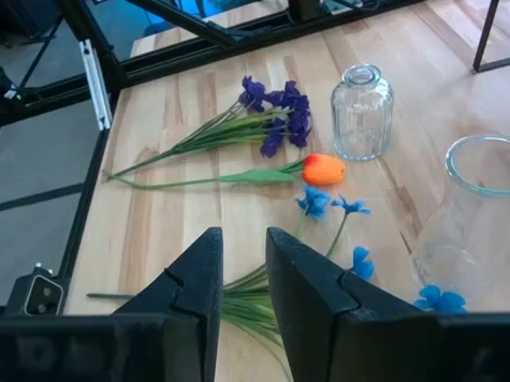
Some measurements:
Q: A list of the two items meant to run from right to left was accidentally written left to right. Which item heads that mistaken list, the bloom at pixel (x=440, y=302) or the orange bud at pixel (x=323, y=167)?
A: the orange bud
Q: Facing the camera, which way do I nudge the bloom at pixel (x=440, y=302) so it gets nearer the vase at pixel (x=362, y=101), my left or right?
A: right
